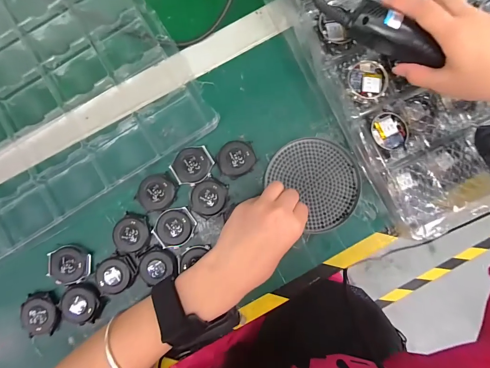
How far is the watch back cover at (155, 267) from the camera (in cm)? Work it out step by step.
Opposite edges: (139, 273), (175, 256)
Actual span ~ 4.9 cm
Span in the image = sqrt((175 - 139)**2 + (273 - 256)**2) = 40 px
Focal length ~ 280 px
Distance from the camera = focal length * actual span / span in the image = 280 * 4.9 / 40 = 34.3 cm
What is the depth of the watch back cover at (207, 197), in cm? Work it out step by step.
Opposite edges: (209, 178), (209, 217)
Actual span ~ 4.7 cm
Span in the image = 217 - 178 = 39 px
Distance from the camera = focal length * actual span / span in the image = 280 * 4.7 / 39 = 33.7 cm
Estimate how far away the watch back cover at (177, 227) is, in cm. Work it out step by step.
Opposite edges: (154, 226), (196, 226)
Actual span ~ 5.1 cm
Span in the image = 196 - 154 = 42 px
Distance from the camera = focal length * actual span / span in the image = 280 * 5.1 / 42 = 34.0 cm
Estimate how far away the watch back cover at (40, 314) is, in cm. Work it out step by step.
Opposite edges: (40, 291), (40, 335)
Actual span ~ 5.3 cm
Span in the image = 335 - 291 = 44 px
Distance from the camera = focal length * actual span / span in the image = 280 * 5.3 / 44 = 33.7 cm
